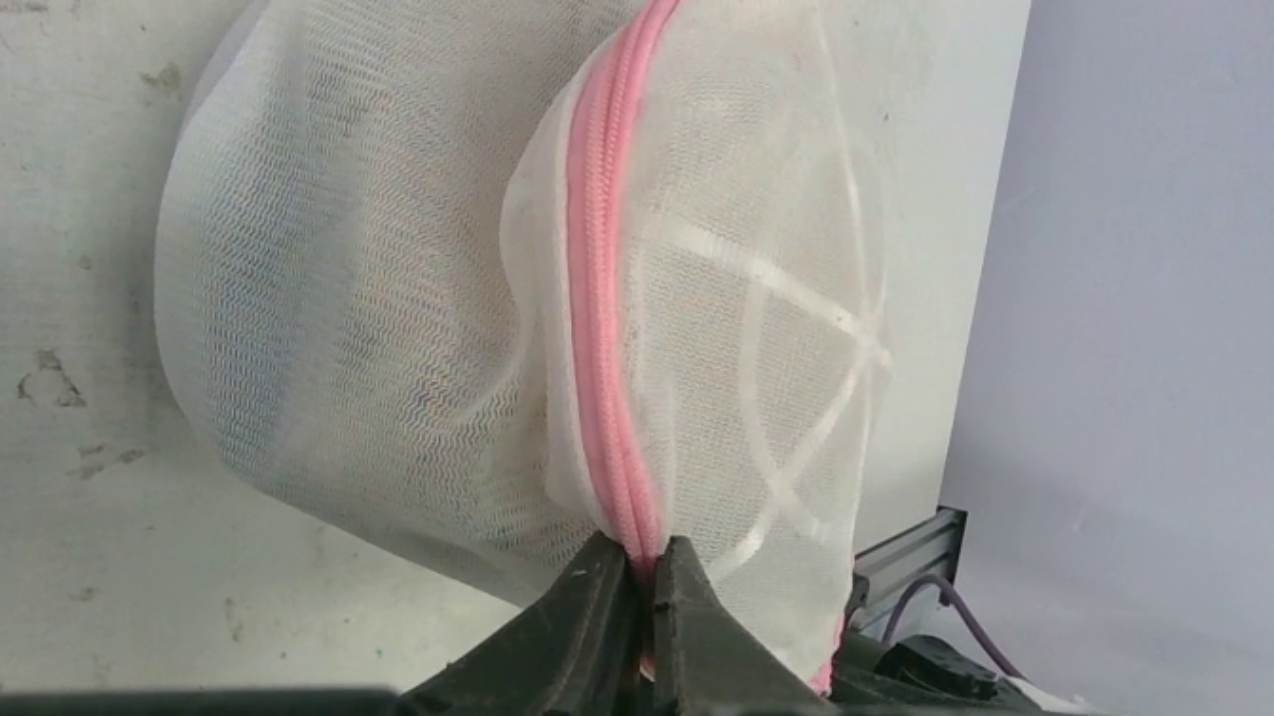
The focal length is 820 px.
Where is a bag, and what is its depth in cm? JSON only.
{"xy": [502, 361], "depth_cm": 14.3}
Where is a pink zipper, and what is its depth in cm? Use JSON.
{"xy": [614, 86], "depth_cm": 13.5}
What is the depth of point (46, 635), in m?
0.192
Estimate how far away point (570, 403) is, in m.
0.130
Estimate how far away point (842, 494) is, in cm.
19.3
